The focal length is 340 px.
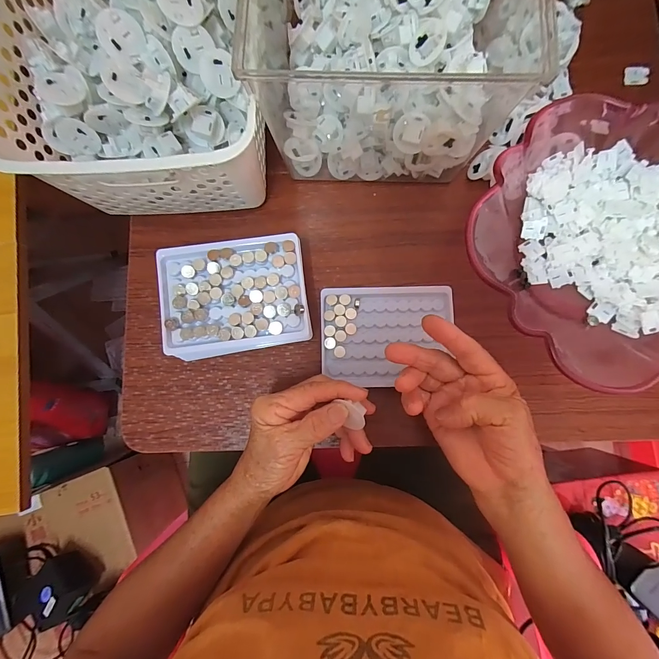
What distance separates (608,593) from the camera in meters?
0.256

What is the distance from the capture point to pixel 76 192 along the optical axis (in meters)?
0.300

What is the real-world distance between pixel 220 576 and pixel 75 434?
0.680m

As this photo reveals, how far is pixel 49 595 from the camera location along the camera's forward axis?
21.59 inches

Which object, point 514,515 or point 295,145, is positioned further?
point 295,145

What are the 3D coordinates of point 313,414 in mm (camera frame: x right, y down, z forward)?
(-13, 68, 271)

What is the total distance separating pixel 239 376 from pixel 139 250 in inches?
6.87

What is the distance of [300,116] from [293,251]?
0.140 m

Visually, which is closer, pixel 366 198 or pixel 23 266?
pixel 366 198

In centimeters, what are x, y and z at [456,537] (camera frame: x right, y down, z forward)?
(13.1, 21.5, 34.6)

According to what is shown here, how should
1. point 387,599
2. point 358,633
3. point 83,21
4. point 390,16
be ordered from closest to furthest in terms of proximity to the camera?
point 358,633
point 387,599
point 83,21
point 390,16

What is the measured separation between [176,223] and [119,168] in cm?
11.1

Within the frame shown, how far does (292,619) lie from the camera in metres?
0.225

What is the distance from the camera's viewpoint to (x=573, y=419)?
324mm

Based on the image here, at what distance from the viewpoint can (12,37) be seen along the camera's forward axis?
0.921 feet

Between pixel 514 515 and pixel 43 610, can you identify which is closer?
pixel 514 515

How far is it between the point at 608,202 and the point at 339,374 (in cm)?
31.0

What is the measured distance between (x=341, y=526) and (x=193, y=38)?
0.435m

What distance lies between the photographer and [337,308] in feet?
1.085

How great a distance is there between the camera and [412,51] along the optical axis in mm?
295

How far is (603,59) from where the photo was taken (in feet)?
1.223

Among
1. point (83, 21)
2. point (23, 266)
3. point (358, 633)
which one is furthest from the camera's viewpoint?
point (23, 266)

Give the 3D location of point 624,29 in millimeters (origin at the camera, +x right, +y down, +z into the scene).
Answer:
(331, -336, 377)
